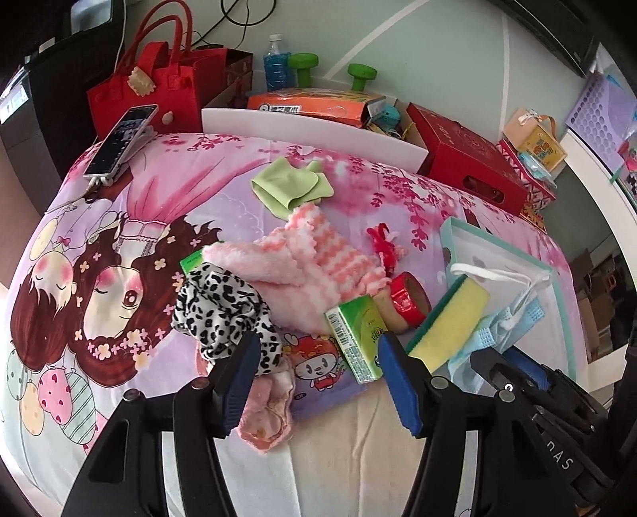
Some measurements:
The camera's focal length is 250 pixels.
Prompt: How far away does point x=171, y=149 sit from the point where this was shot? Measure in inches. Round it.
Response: 11 in

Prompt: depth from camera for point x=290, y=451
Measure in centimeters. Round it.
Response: 15 cm

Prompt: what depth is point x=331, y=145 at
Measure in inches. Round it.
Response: 14 in

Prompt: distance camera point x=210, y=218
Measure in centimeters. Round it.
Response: 24 cm

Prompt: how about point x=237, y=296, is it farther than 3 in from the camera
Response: yes

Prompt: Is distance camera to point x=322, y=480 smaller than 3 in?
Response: no

